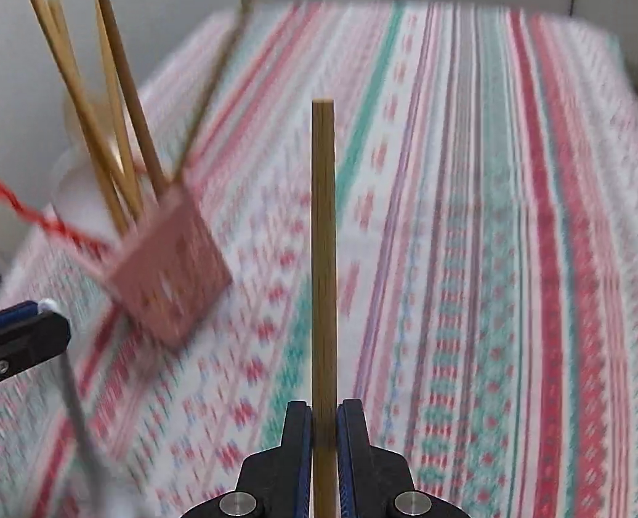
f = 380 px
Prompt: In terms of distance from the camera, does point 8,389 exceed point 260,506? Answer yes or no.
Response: yes

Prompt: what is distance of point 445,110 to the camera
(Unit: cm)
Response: 38.3 cm.

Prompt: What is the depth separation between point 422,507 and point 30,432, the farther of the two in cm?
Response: Just about 16.9 cm.

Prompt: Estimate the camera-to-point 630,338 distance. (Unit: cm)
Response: Around 22.1 cm.

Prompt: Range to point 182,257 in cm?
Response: Maybe 23.6 cm.

